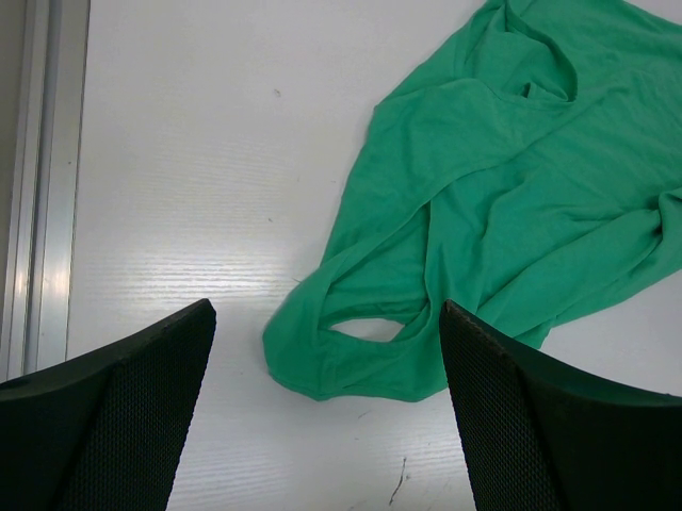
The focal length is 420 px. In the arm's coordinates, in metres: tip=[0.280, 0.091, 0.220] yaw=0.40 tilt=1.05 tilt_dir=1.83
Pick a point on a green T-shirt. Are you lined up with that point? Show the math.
Green T-shirt: pixel (513, 192)
Going straight down, the gripper lands at: (277, 314)
Error right in the image ≈ 0.223 m
Error up in the image ≈ 0.120 m
Image right, in the arm's axes = (cos(yaw), sin(yaw)) = (cos(0.40), sin(0.40)) = (0.921, 0.389)
Image up, in the arm's axes = (-sin(yaw), cos(yaw)) = (-0.389, 0.921)
Move = error right × image right + error up × image up = 0.223 × (0.921, 0.389) + 0.120 × (-0.389, 0.921) = (0.159, 0.197) m
Target = tip + move = (0.280, 0.091) + (0.159, 0.197) = (0.439, 0.288) m
Length of the move = √(0.159² + 0.197²) = 0.253 m
Lined up (within 0.02 m)? 0.253 ≥ 0.02, so no
